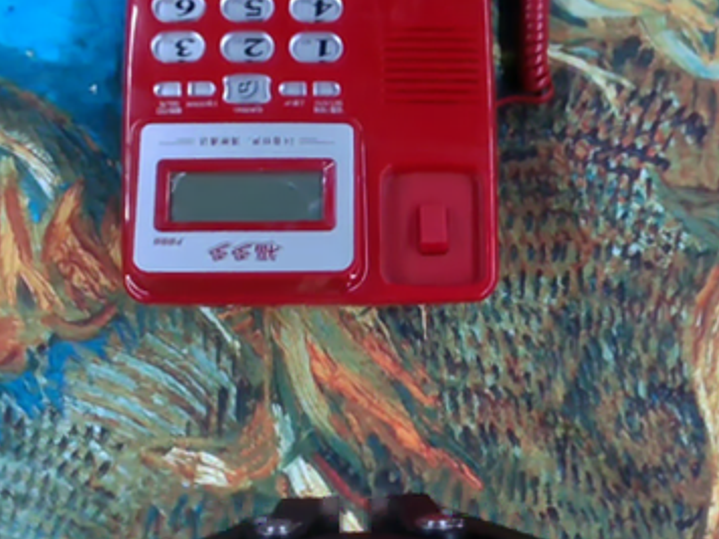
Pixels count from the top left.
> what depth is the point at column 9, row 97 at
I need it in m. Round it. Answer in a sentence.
From where the picture was taken, the point at column 9, row 97 is about 0.44 m away.
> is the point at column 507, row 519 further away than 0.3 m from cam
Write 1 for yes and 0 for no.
1
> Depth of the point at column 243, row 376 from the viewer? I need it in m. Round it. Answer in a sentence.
From where the picture was taken, the point at column 243, row 376 is about 0.45 m away.
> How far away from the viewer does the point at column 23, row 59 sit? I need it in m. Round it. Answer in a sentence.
The distance from the camera to the point at column 23, row 59 comes out to 0.44 m.
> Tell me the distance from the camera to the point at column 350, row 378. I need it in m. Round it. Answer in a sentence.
Seen from the camera, the point at column 350, row 378 lies at a depth of 0.45 m.
